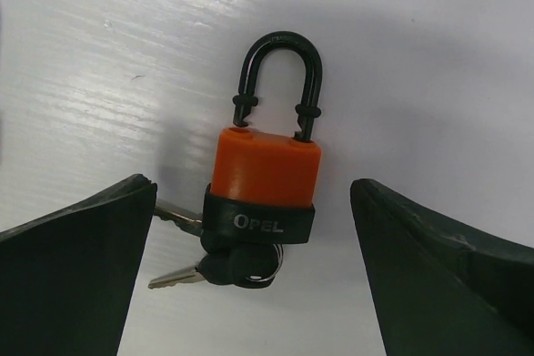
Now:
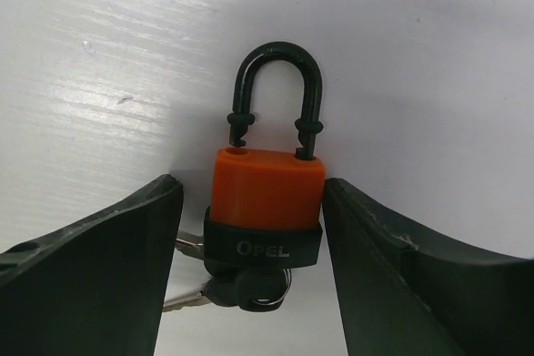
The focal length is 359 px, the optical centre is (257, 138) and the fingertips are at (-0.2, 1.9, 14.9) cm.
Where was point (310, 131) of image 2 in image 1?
[309, 115]
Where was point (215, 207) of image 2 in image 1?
[216, 182]
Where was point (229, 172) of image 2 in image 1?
[232, 149]
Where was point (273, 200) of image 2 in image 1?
[272, 176]
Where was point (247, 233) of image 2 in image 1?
[245, 207]
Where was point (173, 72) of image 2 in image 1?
[185, 54]
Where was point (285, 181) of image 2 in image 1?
[283, 159]
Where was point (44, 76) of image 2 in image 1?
[64, 50]
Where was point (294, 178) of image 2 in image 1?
[292, 157]
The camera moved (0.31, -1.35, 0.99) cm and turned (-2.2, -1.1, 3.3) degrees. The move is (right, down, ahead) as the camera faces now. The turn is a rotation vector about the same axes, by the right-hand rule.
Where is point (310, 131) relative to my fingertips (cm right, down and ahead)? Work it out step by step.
In image 1: (309, 115)
Lens distortion: small
Corrected for the turn = (309, 115) rotated by (2.2, 1.1, -3.3) degrees = (314, 98)
Shift in y = 98 − 131 = -33 px
Pixels from centre = 98 − 138 = -40 px
Depth = (focal length × move down − pixels from centre × move ahead) ÷ shift = (359 × (-1.35) − (-40) × 0.99) ÷ (-33) = (-484.65 − (-39.6)) ÷ (-33) = -445.05 ÷ (-33) = 13.5 cm
Right of the camera = (x − centre x) × depth ÷ focal length = (310 − 257) × 13.5 ÷ 359 = 2.0 cm
Down from the camera = (y − centre y) × depth ÷ focal length = (131 − 138) × 13.5 ÷ 359 = -0.3 cm
From the fingertips = (right, down, depth) − fingertips = (2.0, -0.3, 13.5) − (-0.2, 1.9, 14.9) = (2.2, -2.2, -1.4) cm
Between the fingers? no
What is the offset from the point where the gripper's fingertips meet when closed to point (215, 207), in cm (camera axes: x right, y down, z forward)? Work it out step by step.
In image 1: (216, 182)
Lens distortion: small
Corrected for the turn = (216, 182) rotated by (2.2, 1.1, -3.3) degrees = (225, 170)
Shift in y = 170 − 207 = -37 px
Pixels from centre = 170 − 138 = 32 px
Depth = (focal length × move down − pixels from centre × move ahead) ÷ shift = (359 × (-1.35) − 32 × 0.99) ÷ (-37) = (-484.65 − 31.68) ÷ (-37) = -516.33 ÷ (-37) = 14.0 cm
Right of the camera = (x − centre x) × depth ÷ focal length = (215 − 257) × 14.0 ÷ 359 = -1.6 cm
Down from the camera = (y − centre y) × depth ÷ focal length = (207 − 138) × 14.0 ÷ 359 = 2.7 cm
From the fingertips = (right, down, depth) − fingertips = (-1.6, 2.7, 14.0) − (-0.2, 1.9, 14.9) = (-1.4, 0.8, -0.9) cm
Between the fingers? yes
